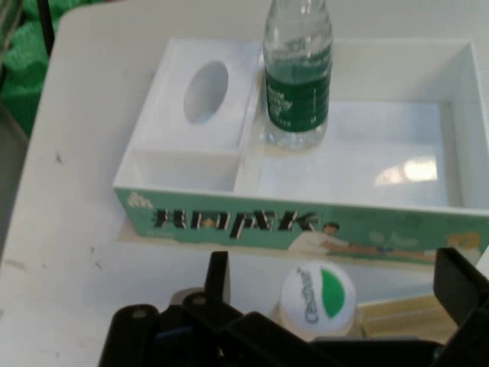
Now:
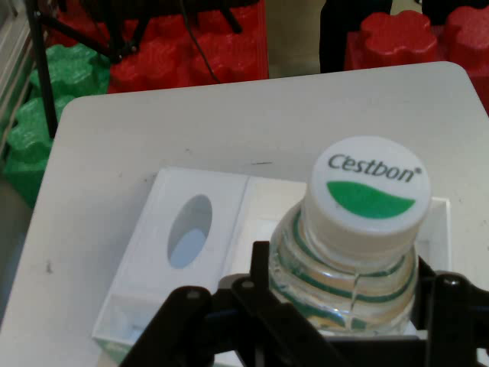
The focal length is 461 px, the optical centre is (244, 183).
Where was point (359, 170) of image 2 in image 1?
out of view
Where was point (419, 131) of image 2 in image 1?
[431, 11]
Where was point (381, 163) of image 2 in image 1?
out of view
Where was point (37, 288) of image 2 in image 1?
[48, 176]
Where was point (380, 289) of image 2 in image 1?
out of view
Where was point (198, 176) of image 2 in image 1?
[209, 45]
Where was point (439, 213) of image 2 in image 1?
[462, 60]
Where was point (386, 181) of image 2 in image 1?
out of view
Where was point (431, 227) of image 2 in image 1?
[454, 81]
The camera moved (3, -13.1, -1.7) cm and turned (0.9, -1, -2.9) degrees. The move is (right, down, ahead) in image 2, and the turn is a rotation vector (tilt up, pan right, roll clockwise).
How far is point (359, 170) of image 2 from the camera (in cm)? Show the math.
Same point in image 1: out of view, so can't triangulate
Depth ≈ 13.1 cm
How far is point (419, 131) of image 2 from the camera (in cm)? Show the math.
Same point in image 1: (431, 11)
Lens distortion: small
Corrected for the turn = (431, 11) rotated by (-0.9, 1, 2.9) degrees = (448, 28)
Shift in y = 28 - 131 = -103 px
Pixels from centre = 28 - 183 = -155 px
Depth = (focal length × move down - pixels from centre × move ahead) / shift = (461 × (-13.1) - (-155) × (-1.7)) / (-103) = (-6039.1 - 263.5) / (-103) = -6302.6 / (-103) = 61.2 cm
